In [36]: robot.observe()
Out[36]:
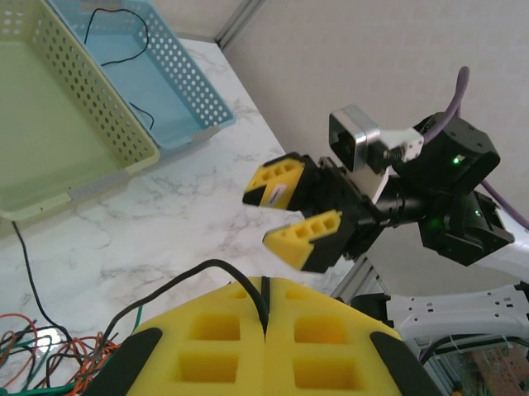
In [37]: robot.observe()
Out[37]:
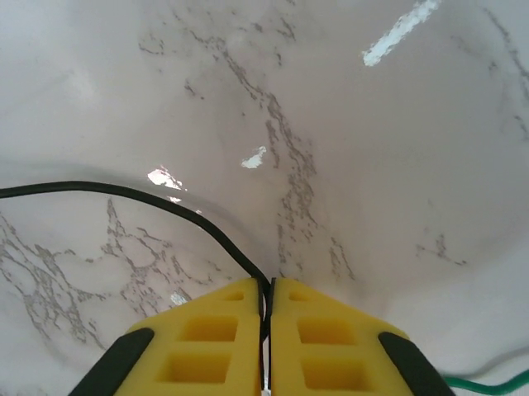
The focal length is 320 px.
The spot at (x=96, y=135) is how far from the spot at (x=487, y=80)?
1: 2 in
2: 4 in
2
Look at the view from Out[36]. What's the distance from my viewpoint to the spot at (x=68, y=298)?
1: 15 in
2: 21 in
1
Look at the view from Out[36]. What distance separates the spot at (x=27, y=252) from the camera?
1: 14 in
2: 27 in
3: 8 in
1
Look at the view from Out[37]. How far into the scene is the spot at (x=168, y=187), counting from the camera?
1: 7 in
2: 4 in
2
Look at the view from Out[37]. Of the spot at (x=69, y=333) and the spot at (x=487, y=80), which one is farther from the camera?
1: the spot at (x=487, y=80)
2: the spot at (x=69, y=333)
2
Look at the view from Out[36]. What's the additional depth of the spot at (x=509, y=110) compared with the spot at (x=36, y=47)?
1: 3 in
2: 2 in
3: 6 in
3
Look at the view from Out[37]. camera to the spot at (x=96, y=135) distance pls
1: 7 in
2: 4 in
2
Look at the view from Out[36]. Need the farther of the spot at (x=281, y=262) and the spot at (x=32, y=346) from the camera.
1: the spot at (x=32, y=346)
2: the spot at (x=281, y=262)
2
